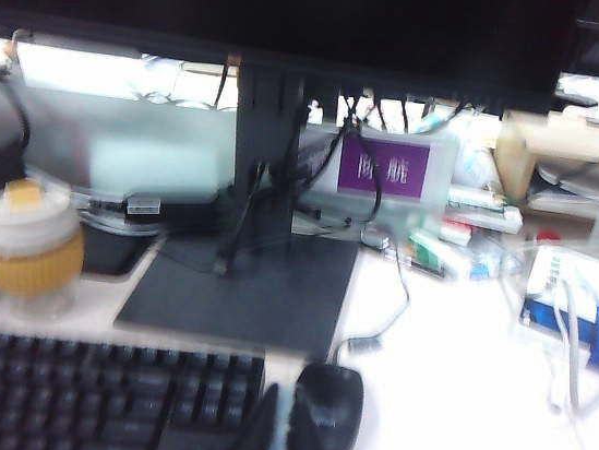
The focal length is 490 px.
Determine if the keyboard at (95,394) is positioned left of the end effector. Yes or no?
yes

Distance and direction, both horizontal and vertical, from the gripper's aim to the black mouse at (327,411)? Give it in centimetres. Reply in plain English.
Aligning the claw with the black mouse at (327,411) in the gripper's own frame takes 0.3 cm to the right and 27.4 cm down.

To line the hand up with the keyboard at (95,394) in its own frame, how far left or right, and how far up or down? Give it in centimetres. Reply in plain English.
To line the gripper up with the keyboard at (95,394) in its own frame, it should move 18.2 cm to the left and 25.4 cm down.

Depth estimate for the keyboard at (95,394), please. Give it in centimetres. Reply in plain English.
The camera sees the keyboard at (95,394) at a depth of 39.6 cm.

